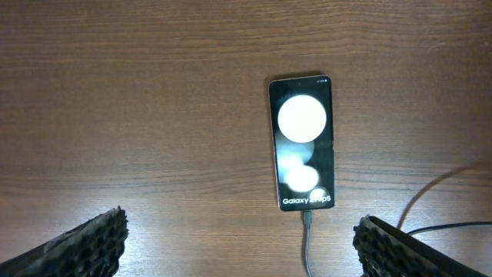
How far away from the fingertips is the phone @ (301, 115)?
21.8 cm
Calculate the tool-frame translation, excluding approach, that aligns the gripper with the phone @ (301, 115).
6.5 cm to the right and 3.2 cm down
